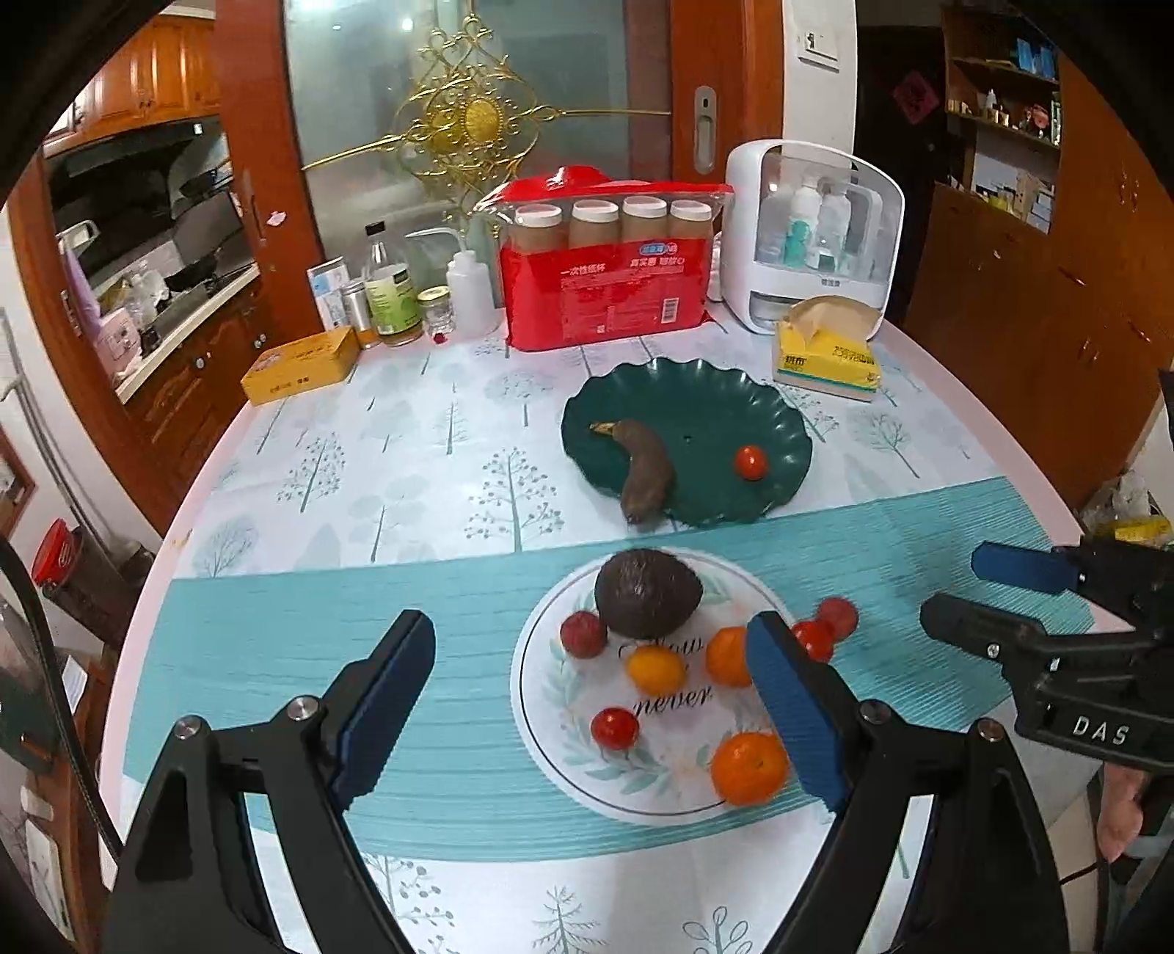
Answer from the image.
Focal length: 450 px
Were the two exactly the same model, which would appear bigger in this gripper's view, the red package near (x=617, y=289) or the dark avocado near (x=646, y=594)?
the dark avocado

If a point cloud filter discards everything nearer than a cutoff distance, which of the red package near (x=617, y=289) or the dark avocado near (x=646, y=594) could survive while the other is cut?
the red package

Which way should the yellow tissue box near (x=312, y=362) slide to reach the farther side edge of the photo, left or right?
right

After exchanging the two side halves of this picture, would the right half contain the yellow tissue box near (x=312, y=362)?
yes

